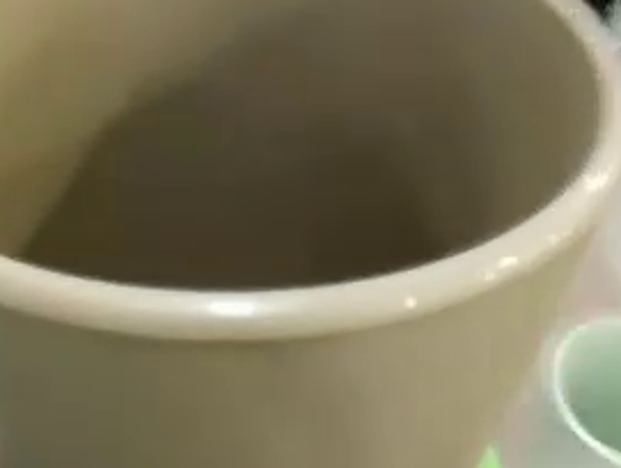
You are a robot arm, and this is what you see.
Prompt: How far is point (x=168, y=407) from me, looking through this camera (cm)? Return JSON.
Response: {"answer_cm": 6.4}

Prompt: Relative to the camera, is point (x=528, y=147) farther off than point (x=363, y=102)? Return JSON.
Response: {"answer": false}

Prompt: How big is the depth gap between point (x=379, y=131) and point (x=390, y=361) (cm)? Return JSON.
Response: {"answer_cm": 5.8}

Prompt: Depth reading at point (x=101, y=53) (cm)? Return JSON.
Response: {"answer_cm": 11.6}

Prompt: distance from camera to point (x=60, y=33) (cm)? Return JSON.
Response: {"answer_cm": 11.0}

